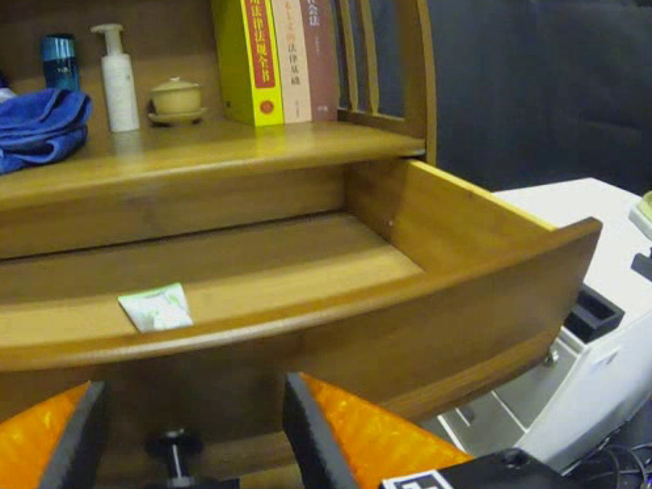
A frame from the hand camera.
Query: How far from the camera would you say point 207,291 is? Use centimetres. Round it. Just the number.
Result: 36
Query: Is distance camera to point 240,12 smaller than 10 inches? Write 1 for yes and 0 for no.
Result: 0
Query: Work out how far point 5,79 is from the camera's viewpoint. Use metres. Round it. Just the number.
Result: 0.47
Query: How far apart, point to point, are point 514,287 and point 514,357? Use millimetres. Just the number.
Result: 64
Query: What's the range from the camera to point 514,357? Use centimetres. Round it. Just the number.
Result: 24
